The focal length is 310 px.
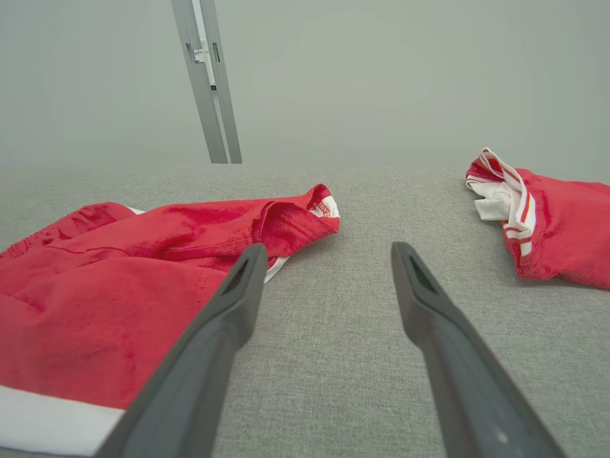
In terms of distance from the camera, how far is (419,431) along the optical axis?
0.523 feet

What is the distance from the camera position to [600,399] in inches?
6.46

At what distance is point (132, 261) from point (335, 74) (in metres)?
0.579

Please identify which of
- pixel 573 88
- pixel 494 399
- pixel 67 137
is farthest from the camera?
pixel 67 137

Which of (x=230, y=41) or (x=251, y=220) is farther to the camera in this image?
(x=230, y=41)

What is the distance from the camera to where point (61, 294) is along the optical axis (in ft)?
0.596

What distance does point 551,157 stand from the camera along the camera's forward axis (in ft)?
2.206

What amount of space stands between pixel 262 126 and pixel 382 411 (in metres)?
0.665

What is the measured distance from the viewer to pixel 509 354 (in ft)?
0.615

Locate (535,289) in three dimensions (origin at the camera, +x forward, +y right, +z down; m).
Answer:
(0.228, 0.173, 0.045)

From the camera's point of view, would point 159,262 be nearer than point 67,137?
Yes

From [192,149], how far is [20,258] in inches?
23.71

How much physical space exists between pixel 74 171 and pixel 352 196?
16.04 inches

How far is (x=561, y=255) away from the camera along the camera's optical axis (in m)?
0.223

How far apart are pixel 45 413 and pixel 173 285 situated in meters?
0.100

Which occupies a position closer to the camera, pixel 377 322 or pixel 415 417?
pixel 415 417

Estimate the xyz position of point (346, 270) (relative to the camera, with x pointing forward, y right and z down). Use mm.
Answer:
(250, 33, 34)

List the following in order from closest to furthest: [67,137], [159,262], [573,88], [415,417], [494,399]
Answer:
1. [494,399]
2. [415,417]
3. [159,262]
4. [573,88]
5. [67,137]

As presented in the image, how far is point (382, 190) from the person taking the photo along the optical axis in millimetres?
361

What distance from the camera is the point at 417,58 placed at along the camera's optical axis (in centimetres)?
60.3

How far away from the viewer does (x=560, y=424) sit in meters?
0.157

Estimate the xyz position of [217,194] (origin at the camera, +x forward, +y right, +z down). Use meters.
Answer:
(0.361, -0.099, -0.038)

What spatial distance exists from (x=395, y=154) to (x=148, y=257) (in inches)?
24.79
